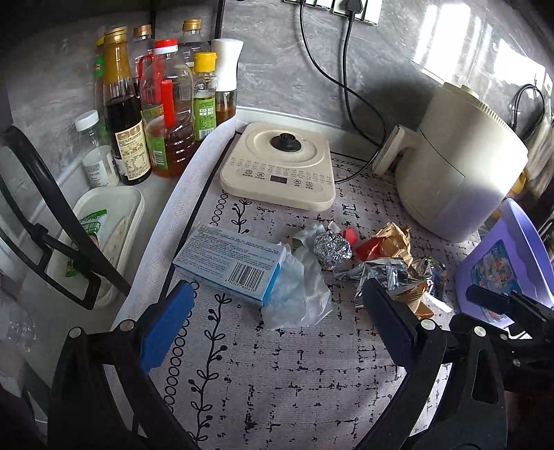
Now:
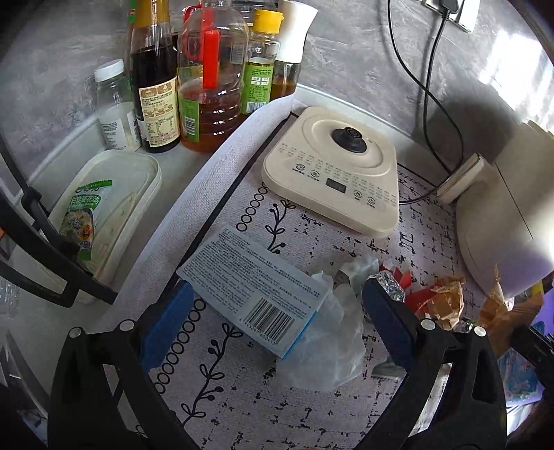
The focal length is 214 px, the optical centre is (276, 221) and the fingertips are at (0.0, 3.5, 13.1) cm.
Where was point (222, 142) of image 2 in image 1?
[186, 165]
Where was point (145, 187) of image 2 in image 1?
[133, 211]
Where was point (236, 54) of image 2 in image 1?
[184, 92]
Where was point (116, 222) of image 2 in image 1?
[116, 240]
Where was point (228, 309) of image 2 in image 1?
[216, 275]
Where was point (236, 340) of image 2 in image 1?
[227, 305]
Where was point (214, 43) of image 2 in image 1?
[169, 90]
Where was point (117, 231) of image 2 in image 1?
[119, 247]
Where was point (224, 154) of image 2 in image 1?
[189, 174]
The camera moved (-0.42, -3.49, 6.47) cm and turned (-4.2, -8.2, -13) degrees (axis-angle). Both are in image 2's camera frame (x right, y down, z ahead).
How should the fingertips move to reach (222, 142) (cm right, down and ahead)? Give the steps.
Match in image 1: (186, 165)
Lens distortion: too large to triangulate
Depth by eye ~ 25.2 cm
Right of the camera ~ -6.8 cm
Down from the camera ~ -10.1 cm
From the fingertips = (right, down, depth) - fingertips = (-6.8, -10.1, 25.2) - (0.0, 3.5, 13.1) = (-6.8, -13.6, 12.1) cm
Between the fingers? no
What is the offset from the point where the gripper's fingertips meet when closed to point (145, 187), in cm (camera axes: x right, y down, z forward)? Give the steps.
Match in image 1: (133, 211)
Lens distortion: too large to triangulate
Depth by eye ~ 19.2 cm
Right of the camera ~ -13.8 cm
Down from the camera ~ -3.6 cm
From the fingertips = (right, down, depth) - fingertips = (-13.8, -3.6, 19.2) - (0.0, 3.5, 13.1) = (-13.8, -7.1, 6.1) cm
Between the fingers? no
